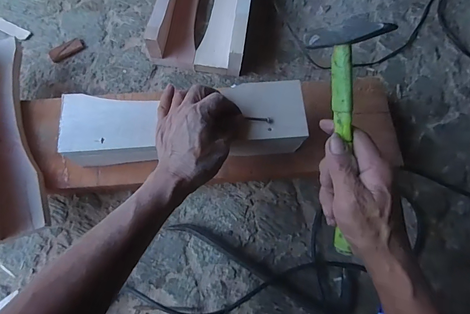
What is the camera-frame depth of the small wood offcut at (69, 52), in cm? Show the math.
Edges: (50, 58), (83, 41)
True size across the line of sight ≈ 7.5 cm
Size in pixels = sqrt((83 - 50)^2 + (58 - 41)^2) = 37 px
Focal length ≈ 330 px
Depth = focal length * true size / size in pixels = 330 * 7.5 / 37 = 66.9 cm
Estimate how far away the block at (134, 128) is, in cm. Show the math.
Edges: (59, 132), (306, 116)
True size across the line of sight ≈ 35.4 cm
Size in pixels = sqrt((306 - 59)^2 + (132 - 116)^2) = 248 px
Depth = focal length * true size / size in pixels = 330 * 35.4 / 248 = 47.1 cm
